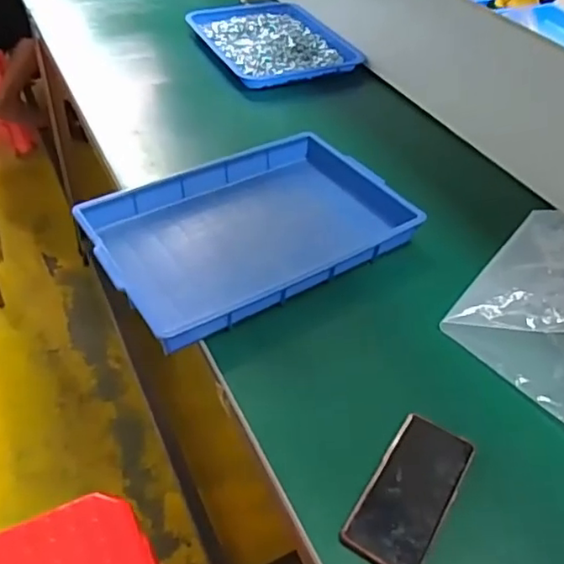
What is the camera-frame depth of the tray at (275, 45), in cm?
139.4
